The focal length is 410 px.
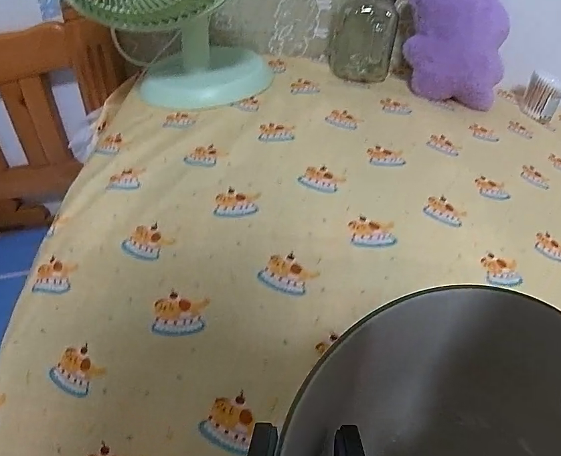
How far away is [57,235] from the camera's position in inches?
12.68

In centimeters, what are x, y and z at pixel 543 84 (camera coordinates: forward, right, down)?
(49.6, 37.3, -23.8)

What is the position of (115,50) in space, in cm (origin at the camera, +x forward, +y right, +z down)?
(56.6, -25.2, -28.9)

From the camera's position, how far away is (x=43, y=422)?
21.1 centimetres

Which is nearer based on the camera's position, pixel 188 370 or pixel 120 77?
pixel 188 370

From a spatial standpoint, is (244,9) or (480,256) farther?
(244,9)

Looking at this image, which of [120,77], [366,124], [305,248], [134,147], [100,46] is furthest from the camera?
[120,77]

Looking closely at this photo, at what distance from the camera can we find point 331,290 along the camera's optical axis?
29.0cm

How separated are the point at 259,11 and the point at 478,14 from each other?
301 mm

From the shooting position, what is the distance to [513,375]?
0.121 meters

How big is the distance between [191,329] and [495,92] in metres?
0.590

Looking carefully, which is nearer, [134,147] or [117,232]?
[117,232]

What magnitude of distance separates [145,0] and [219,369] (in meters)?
0.345

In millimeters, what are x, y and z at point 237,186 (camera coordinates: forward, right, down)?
(368, -38, -38)

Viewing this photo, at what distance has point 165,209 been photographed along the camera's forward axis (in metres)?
0.345

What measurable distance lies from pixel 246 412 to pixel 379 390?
0.130m

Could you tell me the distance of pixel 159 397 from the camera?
9.05 inches

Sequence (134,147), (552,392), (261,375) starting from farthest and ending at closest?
(134,147) → (261,375) → (552,392)

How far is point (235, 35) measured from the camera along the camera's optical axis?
581mm

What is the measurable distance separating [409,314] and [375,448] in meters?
0.048

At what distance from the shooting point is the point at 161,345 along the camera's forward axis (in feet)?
0.837

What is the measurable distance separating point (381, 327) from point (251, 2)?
0.566 metres

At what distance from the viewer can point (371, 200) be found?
36.1 cm
